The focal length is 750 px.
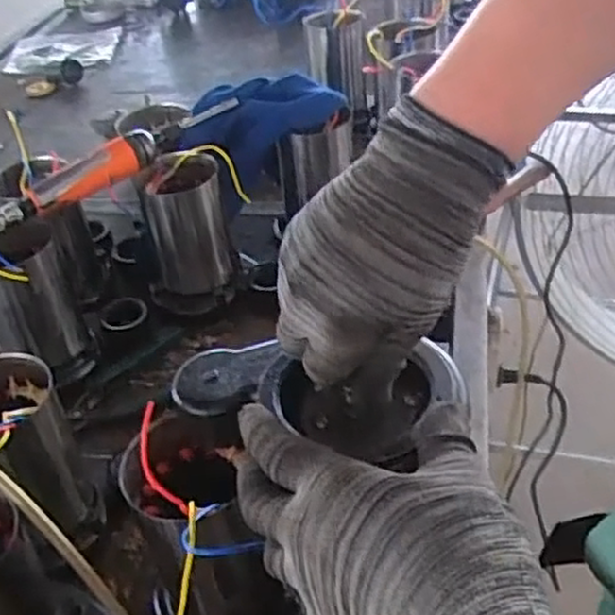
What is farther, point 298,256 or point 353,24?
point 353,24

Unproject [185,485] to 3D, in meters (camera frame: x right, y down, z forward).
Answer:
(-0.084, 0.123, 0.515)

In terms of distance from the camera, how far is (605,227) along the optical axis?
1.347 m

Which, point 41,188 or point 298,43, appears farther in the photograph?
point 298,43

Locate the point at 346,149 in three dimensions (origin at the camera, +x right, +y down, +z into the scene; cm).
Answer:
(5.4, -21.9, 104.6)

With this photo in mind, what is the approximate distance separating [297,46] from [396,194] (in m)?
1.299

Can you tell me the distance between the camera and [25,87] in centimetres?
150.7

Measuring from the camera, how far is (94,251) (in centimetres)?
90.0

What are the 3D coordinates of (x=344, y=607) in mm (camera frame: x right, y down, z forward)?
(16, 132, 330)

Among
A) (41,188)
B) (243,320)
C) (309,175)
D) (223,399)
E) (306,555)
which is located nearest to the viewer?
(306,555)

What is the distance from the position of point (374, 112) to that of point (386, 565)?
40.57 inches

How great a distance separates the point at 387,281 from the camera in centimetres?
36.0

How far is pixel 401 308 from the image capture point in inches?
14.33

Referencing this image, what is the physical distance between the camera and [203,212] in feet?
2.733

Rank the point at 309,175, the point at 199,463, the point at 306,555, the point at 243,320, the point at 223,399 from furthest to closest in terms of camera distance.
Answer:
the point at 309,175 → the point at 243,320 → the point at 199,463 → the point at 223,399 → the point at 306,555

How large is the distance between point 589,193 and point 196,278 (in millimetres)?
790

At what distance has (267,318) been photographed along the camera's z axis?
88.6 cm

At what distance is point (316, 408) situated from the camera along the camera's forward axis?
432 millimetres

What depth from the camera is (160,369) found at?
2.671ft

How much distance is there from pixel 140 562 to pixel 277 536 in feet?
1.019

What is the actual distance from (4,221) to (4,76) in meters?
0.996

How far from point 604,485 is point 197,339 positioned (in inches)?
34.34

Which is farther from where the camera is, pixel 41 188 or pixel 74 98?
pixel 74 98
